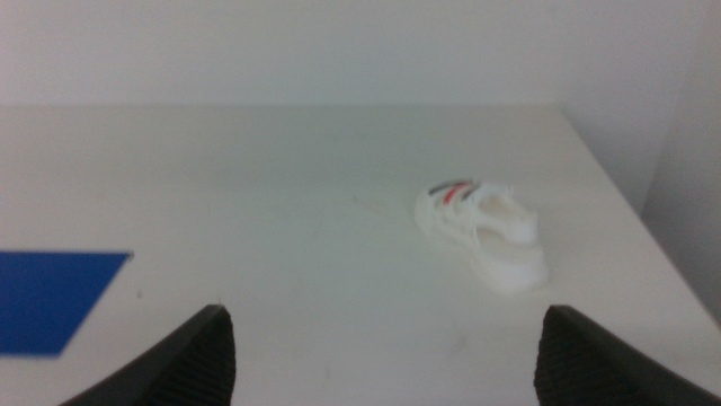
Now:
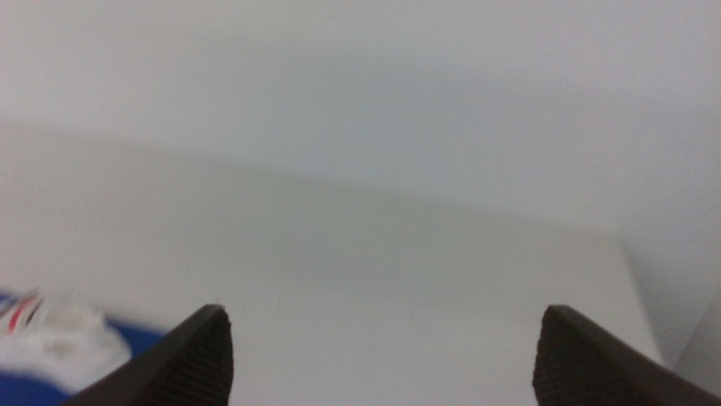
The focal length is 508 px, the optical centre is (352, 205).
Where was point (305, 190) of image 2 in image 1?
[222, 124]
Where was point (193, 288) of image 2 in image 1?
[102, 222]
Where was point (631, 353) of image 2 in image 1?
on the gripper
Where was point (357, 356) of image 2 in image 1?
[292, 247]
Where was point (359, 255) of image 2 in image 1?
[286, 166]
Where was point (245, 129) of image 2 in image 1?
[143, 69]
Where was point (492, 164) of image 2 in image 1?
[409, 59]
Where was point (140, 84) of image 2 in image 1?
[17, 39]
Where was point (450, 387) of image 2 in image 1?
[394, 254]
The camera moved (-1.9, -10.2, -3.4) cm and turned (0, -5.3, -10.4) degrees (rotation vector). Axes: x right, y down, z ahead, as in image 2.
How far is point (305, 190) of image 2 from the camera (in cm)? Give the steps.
Match in image 1: (222, 124)
Lens distortion: small
With the camera's turn undone = (222, 124) rotated by (0, 5.3, 10.4) degrees = (287, 108)
Parallax in y = 108 - 190 = -82 px
Pixels from centre = 108 - 205 = -97 px
Depth = (focal length * move down - pixels from centre * move ahead) / parallax = (508 * (-10.2) - (-97) * (-3.4)) / (-82) = (-5181.6 - 329.8) / (-82) = -5511.4 / (-82) = 67.2 cm
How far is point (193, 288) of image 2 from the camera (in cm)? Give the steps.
Match in image 1: (102, 222)
Lens distortion: small
With the camera's turn undone = (102, 222) rotated by (0, 5.3, 10.4) degrees = (159, 182)
Parallax in y = 182 - 288 = -106 px
Pixels from centre = 182 - 205 = -23 px
Depth = (focal length * move down - pixels from centre * move ahead) / parallax = (508 * (-10.2) - (-23) * (-3.4)) / (-106) = (-5181.6 - 78.2) / (-106) = -5259.8 / (-106) = 49.6 cm
